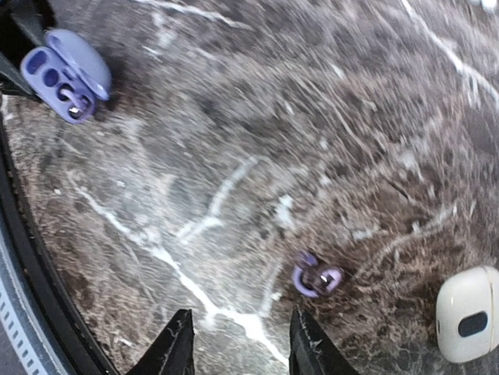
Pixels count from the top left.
> How far forward along the gripper's pointing direction does the loose lavender earbud sit relative to the gripper's fingertips? Roughly is fine.
About 0.05 m.
> which way to nudge the arm for the cream closed case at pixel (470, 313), left or right
Right.
> What's the range from the camera to the cream closed case? Roughly is fine.
About 0.10 m.
> The cream closed case: how far above or below the gripper axis, as the wrist camera sees it? Roughly is fine.
Down by 0.02 m.
